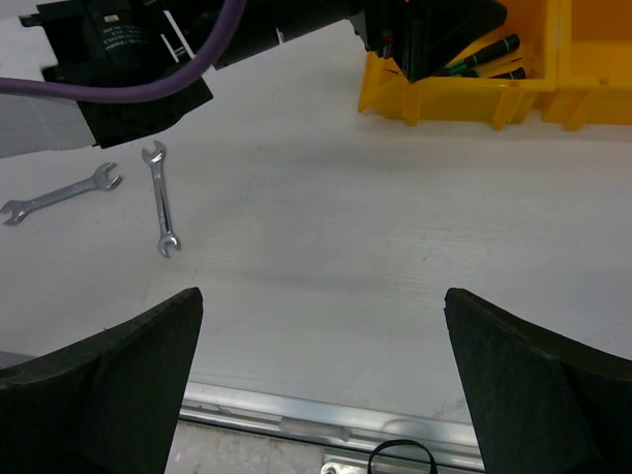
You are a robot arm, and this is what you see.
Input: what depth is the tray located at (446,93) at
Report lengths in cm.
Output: 37.1
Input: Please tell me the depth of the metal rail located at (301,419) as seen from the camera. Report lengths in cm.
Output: 39.0
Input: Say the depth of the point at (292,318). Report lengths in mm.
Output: 415
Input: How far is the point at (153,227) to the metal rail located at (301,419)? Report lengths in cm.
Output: 27.1
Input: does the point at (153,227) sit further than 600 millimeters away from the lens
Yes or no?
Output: no
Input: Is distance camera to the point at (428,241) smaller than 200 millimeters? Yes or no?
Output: no
